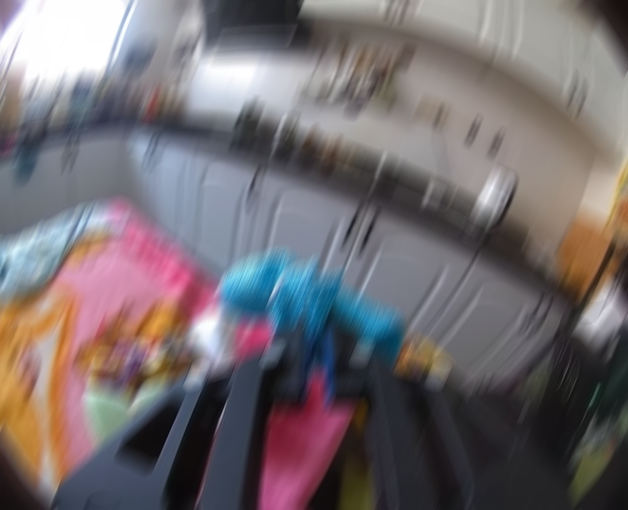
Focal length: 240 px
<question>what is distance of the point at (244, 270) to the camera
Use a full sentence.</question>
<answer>From the lens, the point at (244, 270) is about 14.3 cm away.</answer>
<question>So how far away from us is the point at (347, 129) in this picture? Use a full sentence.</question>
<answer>Relative to the camera, the point at (347, 129) sits at a depth of 118.5 cm.</answer>
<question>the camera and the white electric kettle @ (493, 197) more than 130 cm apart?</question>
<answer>Nope.</answer>
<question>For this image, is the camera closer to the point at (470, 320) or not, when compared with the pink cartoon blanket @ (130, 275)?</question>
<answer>Nope.</answer>
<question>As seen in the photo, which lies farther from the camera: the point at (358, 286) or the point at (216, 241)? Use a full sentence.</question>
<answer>When the point at (358, 286) and the point at (216, 241) are compared by camera distance, the farther is the point at (216, 241).</answer>
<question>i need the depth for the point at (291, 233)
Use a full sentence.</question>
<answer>Relative to the camera, the point at (291, 233) sits at a depth of 89.1 cm.</answer>
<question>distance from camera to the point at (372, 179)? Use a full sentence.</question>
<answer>The estimated depth of the point at (372, 179) from the camera is 86.0 cm.</answer>
